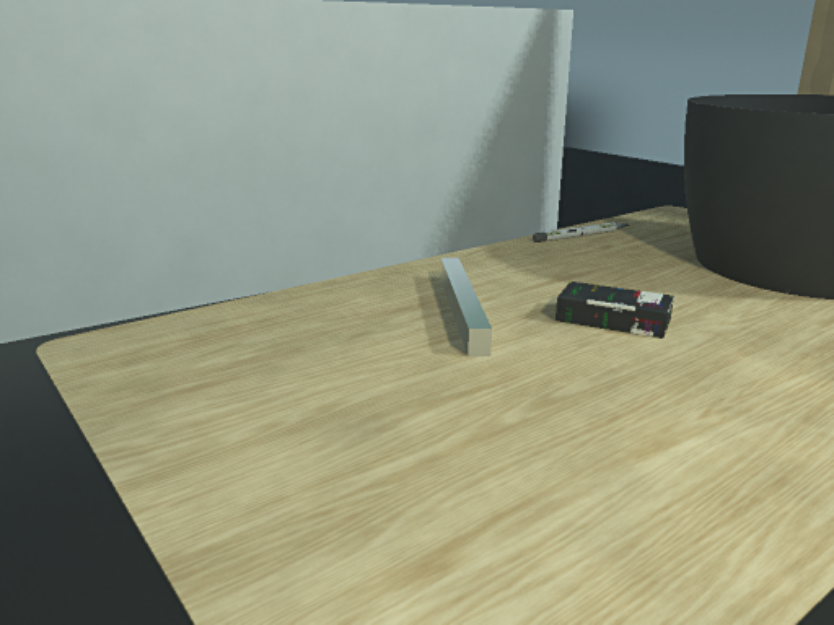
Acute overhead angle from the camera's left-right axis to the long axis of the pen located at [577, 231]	27 deg
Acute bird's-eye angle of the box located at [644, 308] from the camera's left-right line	26 deg
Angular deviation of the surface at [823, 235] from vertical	14 deg
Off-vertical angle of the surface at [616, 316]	0 deg
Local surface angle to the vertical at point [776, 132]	2 deg
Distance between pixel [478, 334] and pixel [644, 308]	10.9cm
